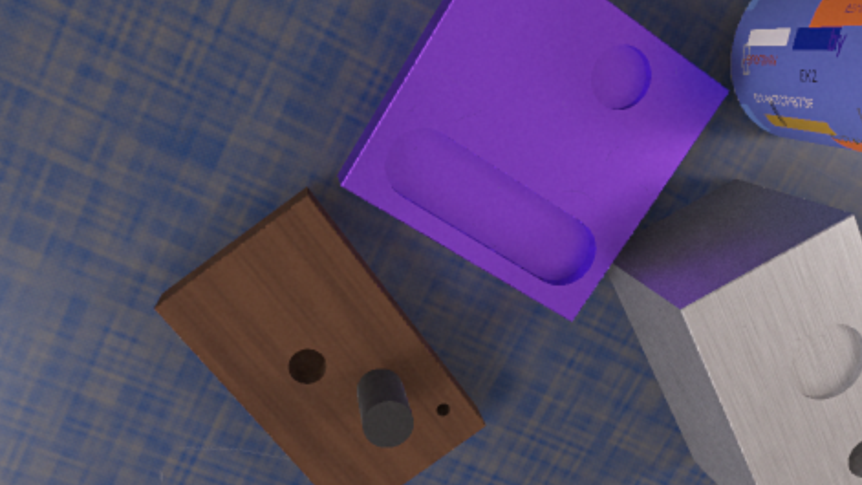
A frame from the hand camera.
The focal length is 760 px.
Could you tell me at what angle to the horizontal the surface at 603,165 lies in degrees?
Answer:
0°
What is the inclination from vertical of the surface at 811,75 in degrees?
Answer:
0°
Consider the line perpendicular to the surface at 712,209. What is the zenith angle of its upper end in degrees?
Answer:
90°
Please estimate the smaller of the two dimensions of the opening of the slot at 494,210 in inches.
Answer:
1 in
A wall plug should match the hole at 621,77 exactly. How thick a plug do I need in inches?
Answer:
1 in
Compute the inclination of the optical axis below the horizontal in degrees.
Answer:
73°
